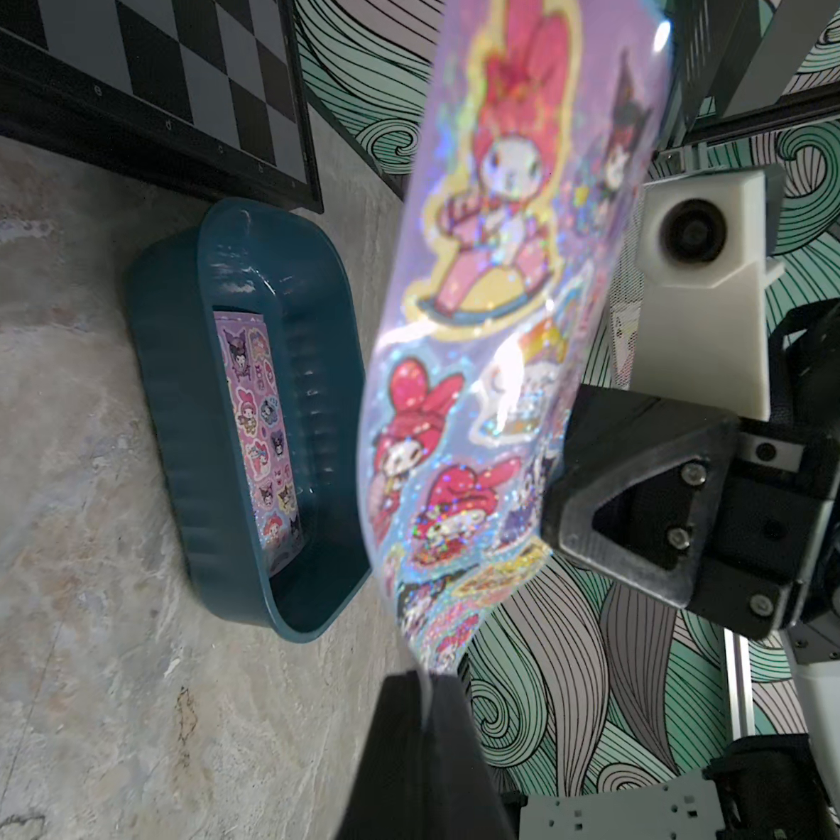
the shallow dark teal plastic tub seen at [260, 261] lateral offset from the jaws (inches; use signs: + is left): 4.7
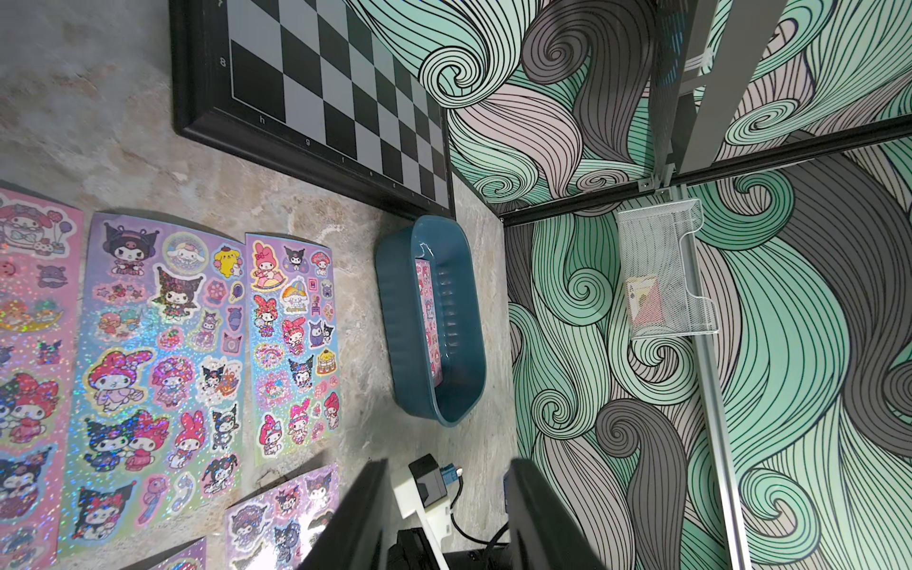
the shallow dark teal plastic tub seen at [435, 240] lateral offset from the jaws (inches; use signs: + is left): 0.8
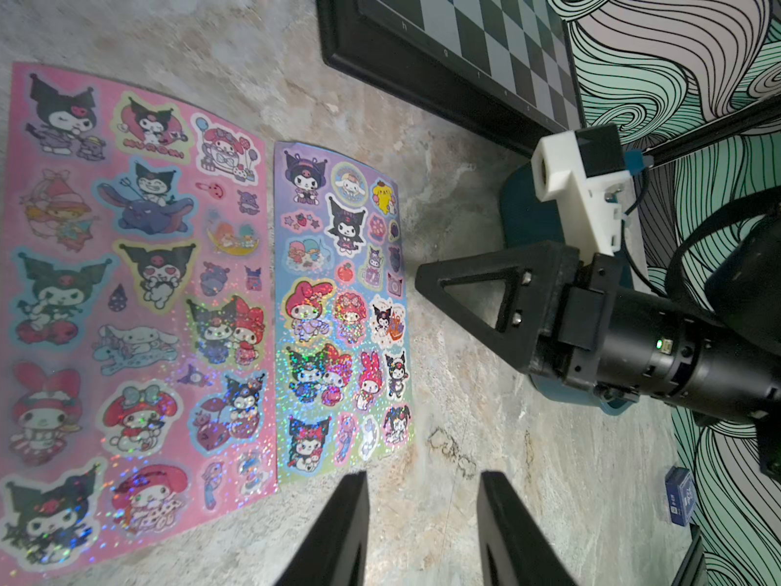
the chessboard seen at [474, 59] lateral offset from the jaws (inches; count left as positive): -1.6
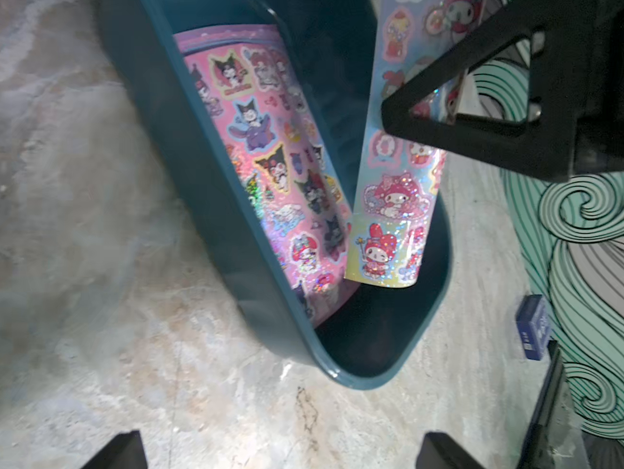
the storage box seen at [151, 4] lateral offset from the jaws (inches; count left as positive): 1.8
